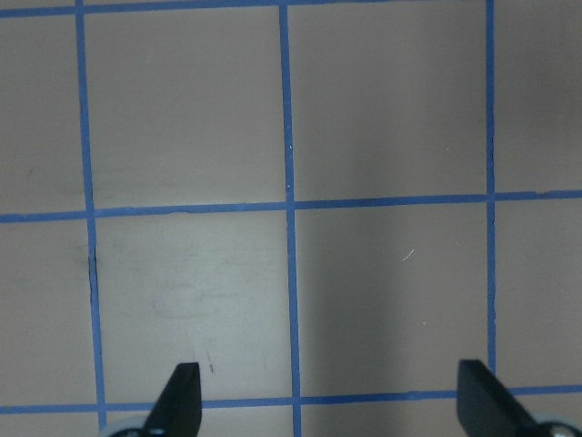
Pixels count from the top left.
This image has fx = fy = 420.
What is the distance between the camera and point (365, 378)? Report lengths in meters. roughly 0.52 meters
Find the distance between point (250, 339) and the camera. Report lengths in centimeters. roughly 51 centimeters
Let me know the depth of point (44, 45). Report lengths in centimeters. roughly 50 centimeters
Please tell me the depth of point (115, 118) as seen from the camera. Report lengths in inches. roughly 20 inches
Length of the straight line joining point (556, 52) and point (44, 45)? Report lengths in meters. roughly 0.61 meters
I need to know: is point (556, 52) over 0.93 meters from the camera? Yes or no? no
